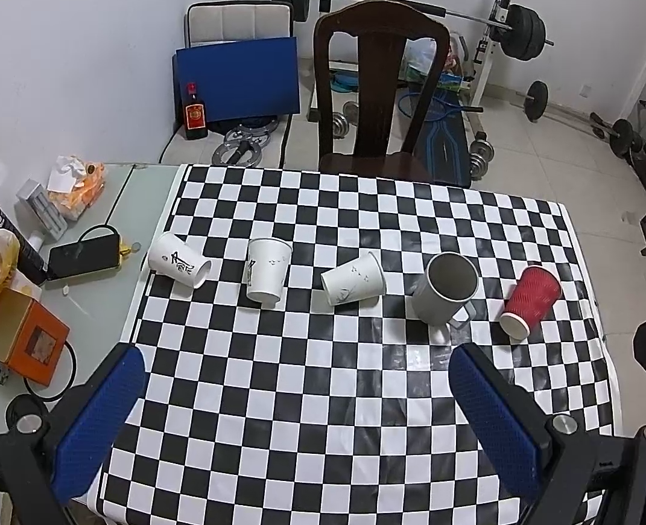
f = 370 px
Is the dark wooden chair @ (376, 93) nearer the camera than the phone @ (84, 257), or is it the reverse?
Going with the phone.
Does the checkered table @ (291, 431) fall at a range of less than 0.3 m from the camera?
no
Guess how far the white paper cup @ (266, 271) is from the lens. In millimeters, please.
Its depth is about 566 mm.
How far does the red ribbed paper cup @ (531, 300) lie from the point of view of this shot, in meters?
It's roughly 0.556 m from the lens.
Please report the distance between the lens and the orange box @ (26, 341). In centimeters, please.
42.1 cm from the camera.
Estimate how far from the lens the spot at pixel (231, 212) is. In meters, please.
Somewhere near 0.695 m.
